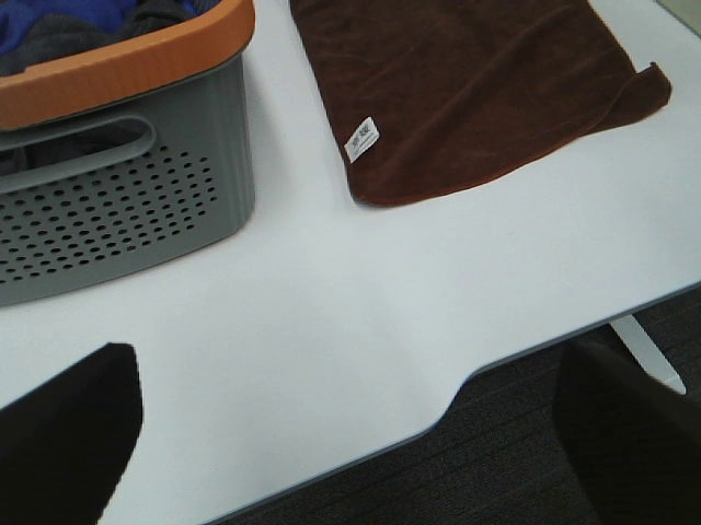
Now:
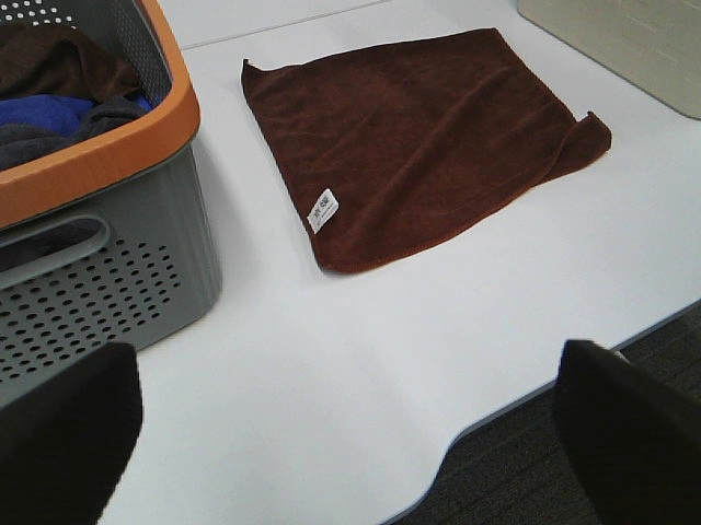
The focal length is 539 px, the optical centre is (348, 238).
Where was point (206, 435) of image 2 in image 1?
[232, 347]
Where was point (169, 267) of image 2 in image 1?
[208, 180]
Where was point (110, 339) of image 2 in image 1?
[144, 245]
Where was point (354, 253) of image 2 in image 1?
[390, 186]
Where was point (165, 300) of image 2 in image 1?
[201, 213]
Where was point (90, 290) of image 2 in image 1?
[130, 194]
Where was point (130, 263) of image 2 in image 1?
[172, 171]
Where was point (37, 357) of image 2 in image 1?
[74, 254]
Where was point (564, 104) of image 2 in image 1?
[626, 52]
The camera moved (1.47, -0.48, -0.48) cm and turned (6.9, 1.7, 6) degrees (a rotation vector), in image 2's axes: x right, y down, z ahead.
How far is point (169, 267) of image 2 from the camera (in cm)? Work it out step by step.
Same point in image 1: (208, 180)
Lens distortion: small
Corrected for the turn = (208, 180) rotated by (-6.9, -1.7, -6) degrees = (189, 261)
Shift in x = 189 - 169 = 20 px
Pixels from centre = 189 - 348 = -159 px
Depth = (focal length * move right - pixels from centre * move ahead) / shift = (539 * 1.47 - (-159) * (-0.48)) / 20 = (792.33 - 76.32) / 20 = 716.01 / 20 = 35.8 cm
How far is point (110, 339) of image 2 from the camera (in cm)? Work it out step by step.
Same point in image 1: (144, 245)
Lens distortion: small
Corrected for the turn = (144, 245) rotated by (-6.9, -1.7, -6) degrees = (128, 333)
Shift in x = 128 - 110 = 18 px
Pixels from centre = 128 - 348 = -220 px
Depth = (focal length * move right - pixels from centre * move ahead) / shift = (539 * 1.47 - (-220) * (-0.48)) / 18 = (792.33 - 105.6) / 18 = 686.73 / 18 = 38.2 cm
